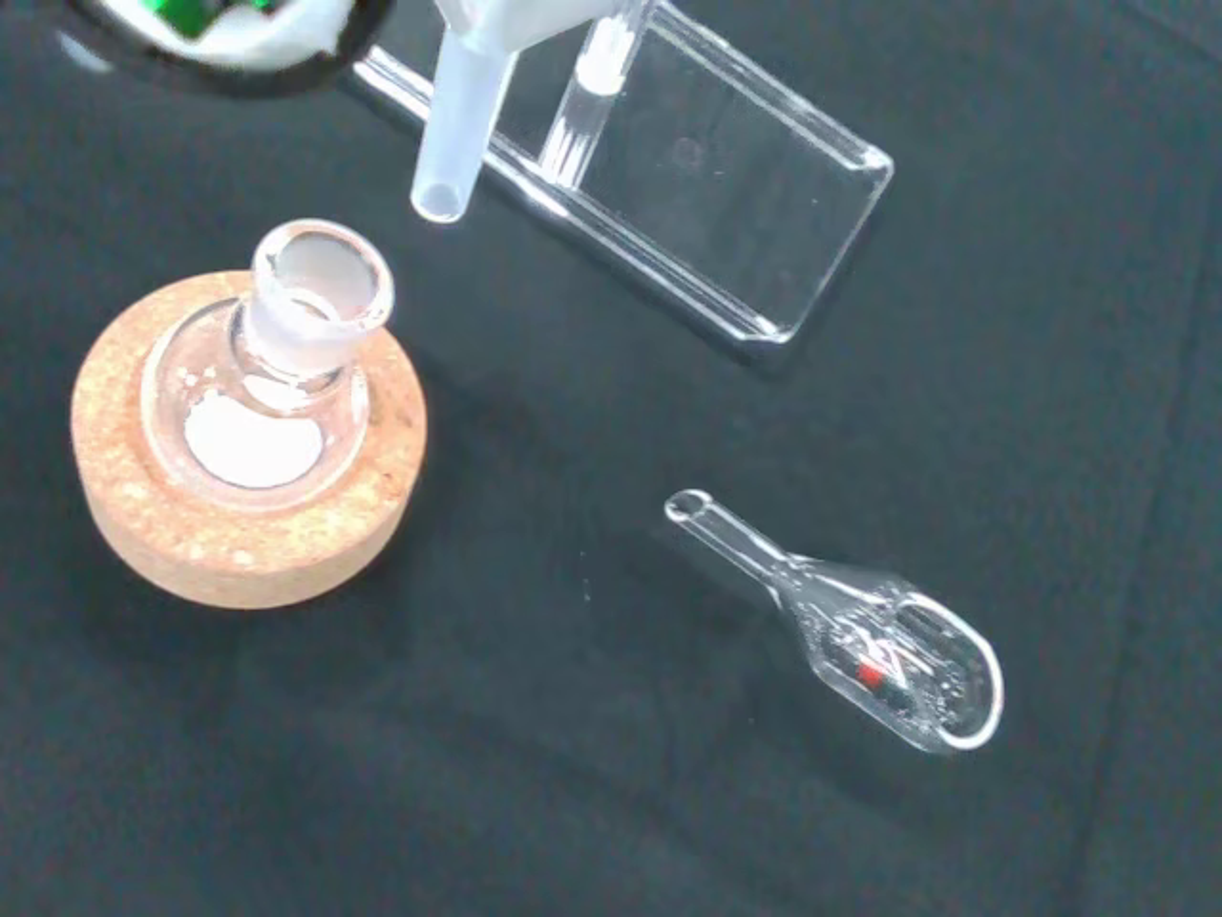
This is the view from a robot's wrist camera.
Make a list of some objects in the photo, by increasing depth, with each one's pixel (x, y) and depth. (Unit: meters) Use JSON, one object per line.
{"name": "cork ring stand", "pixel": [199, 551], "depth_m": 0.258}
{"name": "round-bottom glass flask", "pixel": [256, 400], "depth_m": 0.260}
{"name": "glass weighing funnel", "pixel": [890, 650], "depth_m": 0.322}
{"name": "clear plastic tray", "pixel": [669, 151], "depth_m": 0.389}

